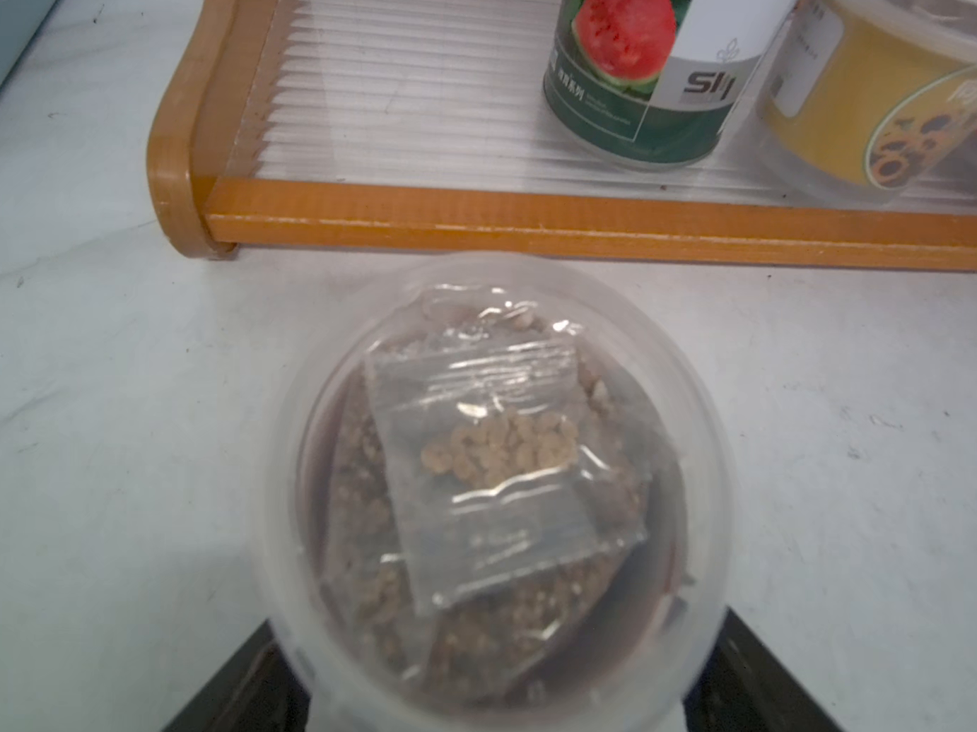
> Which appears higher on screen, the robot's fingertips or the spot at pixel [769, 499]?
the spot at pixel [769, 499]
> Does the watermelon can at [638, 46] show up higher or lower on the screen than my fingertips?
higher
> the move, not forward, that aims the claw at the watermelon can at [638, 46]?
0.056 m to the right, then 0.099 m up
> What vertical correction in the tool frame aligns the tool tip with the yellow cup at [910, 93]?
0.088 m up
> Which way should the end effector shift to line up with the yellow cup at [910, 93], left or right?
right
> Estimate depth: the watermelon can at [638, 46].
0.149 m
